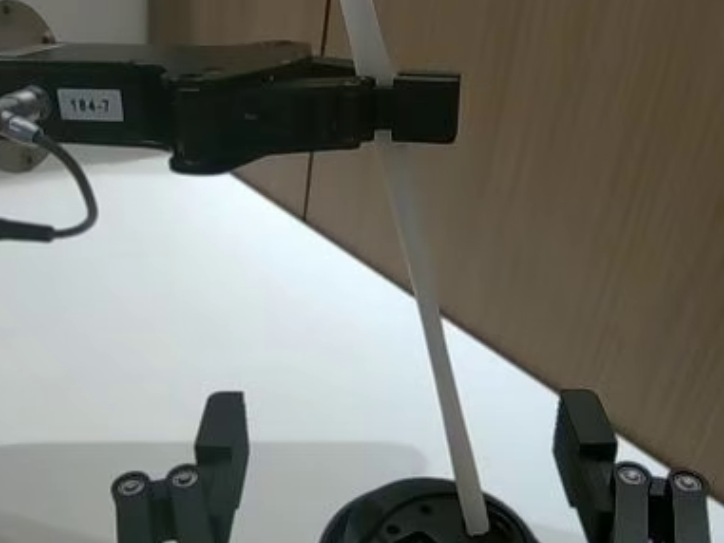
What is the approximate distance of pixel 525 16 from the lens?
49.4 centimetres

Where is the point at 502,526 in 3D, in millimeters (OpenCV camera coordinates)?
(52, 95, 278)

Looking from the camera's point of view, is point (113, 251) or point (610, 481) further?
point (113, 251)

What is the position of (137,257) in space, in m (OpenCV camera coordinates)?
(-0.186, -0.012, 0.618)

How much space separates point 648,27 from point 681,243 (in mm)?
129

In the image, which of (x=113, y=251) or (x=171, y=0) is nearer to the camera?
(x=113, y=251)

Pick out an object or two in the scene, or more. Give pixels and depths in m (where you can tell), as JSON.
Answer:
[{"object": "straw", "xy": [398, 213]}, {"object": "cup", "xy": [419, 524], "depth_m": 0.274}]

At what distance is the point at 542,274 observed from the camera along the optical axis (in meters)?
0.537

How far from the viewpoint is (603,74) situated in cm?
46.1

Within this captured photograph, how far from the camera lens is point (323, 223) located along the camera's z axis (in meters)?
0.728

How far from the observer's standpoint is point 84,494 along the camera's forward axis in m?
0.398

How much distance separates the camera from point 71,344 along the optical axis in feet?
1.665

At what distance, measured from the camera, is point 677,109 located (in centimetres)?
42.9

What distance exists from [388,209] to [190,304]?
189 mm

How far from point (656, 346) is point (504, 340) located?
13.0 centimetres

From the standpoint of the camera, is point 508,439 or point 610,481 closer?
point 610,481

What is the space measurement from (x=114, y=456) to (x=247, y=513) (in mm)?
85

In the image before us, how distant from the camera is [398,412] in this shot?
50.1cm
